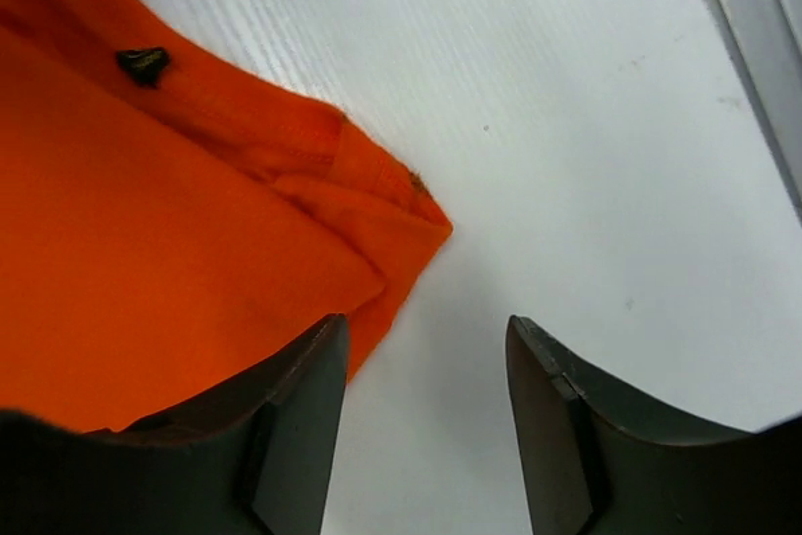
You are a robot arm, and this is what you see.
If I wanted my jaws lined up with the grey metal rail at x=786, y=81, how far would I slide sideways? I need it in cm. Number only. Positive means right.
15
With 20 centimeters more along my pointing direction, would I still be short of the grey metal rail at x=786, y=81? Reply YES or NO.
NO
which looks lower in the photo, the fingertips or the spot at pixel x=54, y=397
the spot at pixel x=54, y=397
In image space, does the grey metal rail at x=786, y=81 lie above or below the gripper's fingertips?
above
